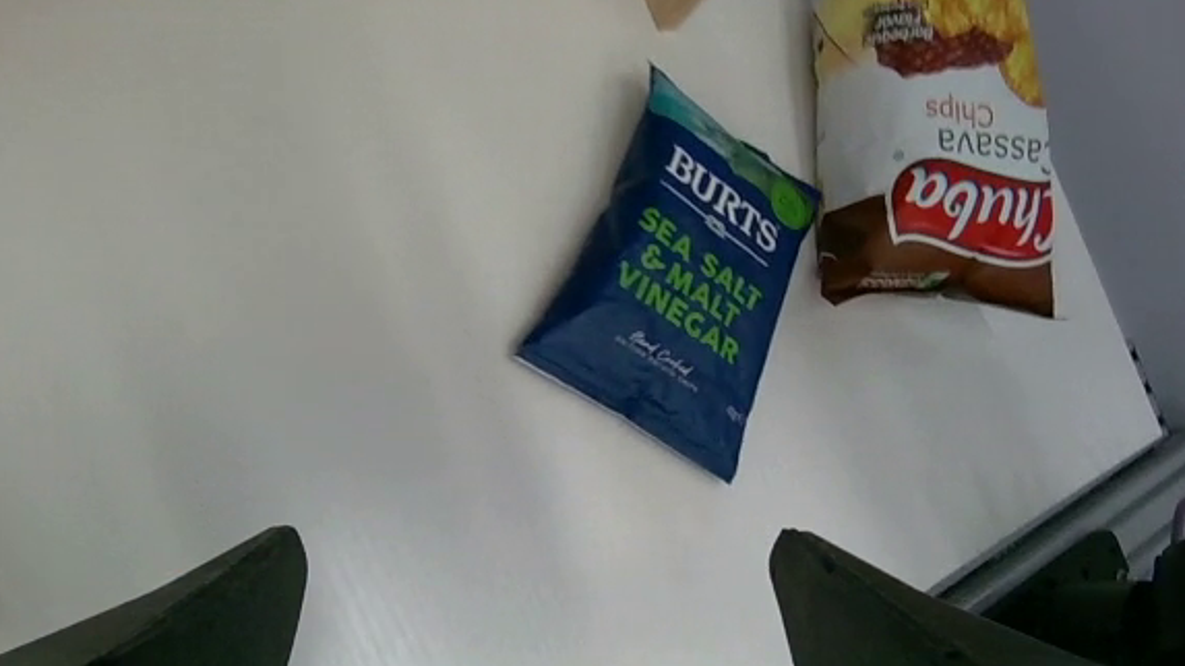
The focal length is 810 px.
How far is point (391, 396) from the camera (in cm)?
36.4
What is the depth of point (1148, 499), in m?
0.609
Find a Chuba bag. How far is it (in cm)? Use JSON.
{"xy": [942, 137], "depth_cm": 46.2}
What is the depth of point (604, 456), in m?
0.408
